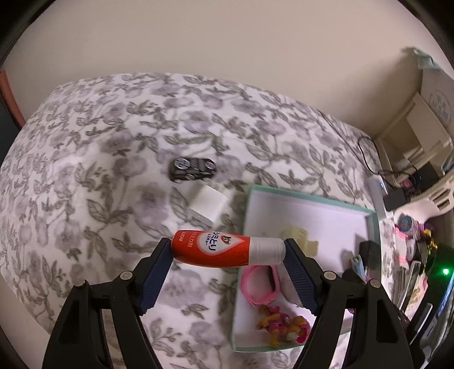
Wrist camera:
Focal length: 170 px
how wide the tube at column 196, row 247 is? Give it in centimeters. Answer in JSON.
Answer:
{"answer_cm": 2.1}
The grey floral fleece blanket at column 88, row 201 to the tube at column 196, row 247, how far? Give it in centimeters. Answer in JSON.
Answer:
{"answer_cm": 24.5}
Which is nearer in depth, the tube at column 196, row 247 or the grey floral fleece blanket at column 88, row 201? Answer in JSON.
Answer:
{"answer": "tube"}
